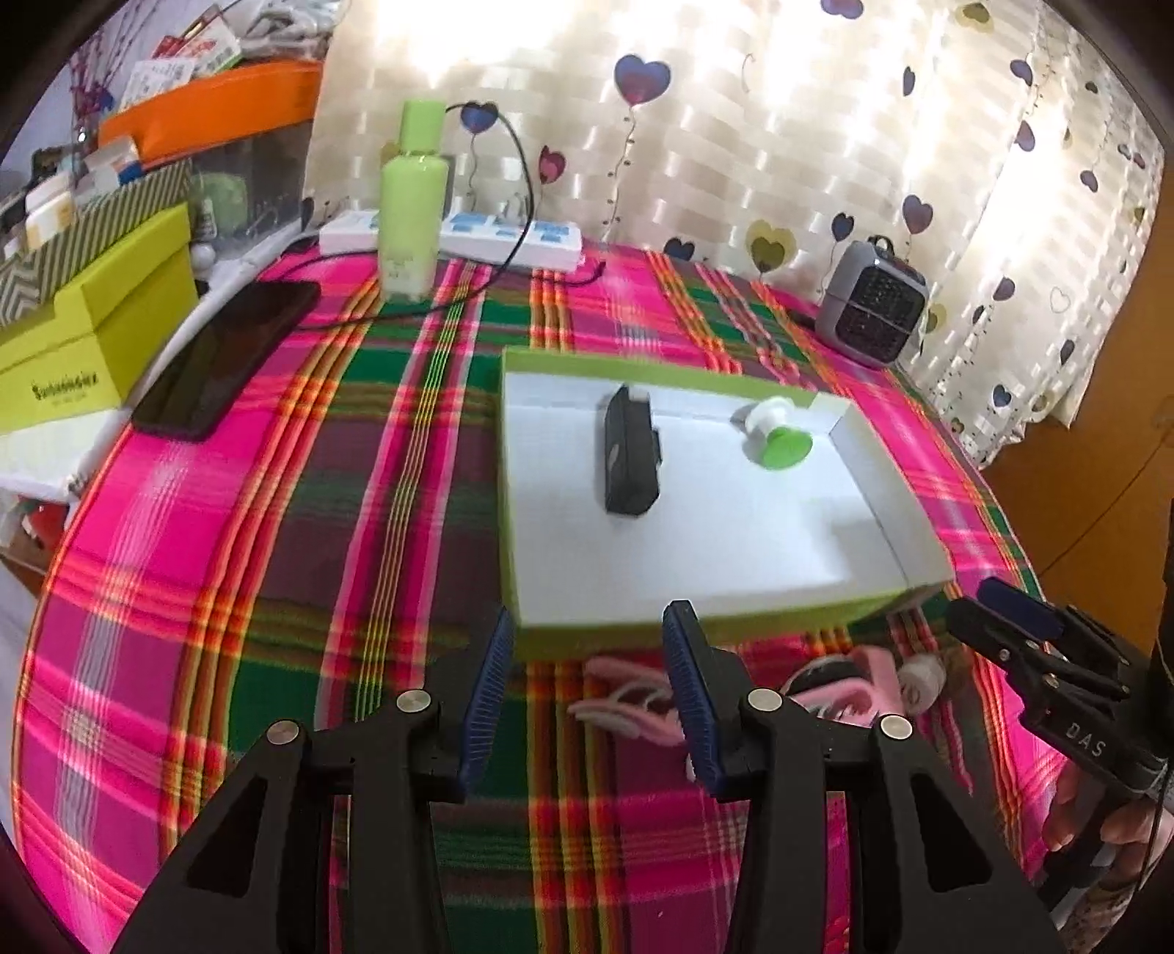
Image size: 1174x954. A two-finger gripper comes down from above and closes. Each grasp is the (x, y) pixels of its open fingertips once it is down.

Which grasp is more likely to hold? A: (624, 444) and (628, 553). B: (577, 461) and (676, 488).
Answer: B

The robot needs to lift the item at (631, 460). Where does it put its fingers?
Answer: [[582, 454], [674, 469]]

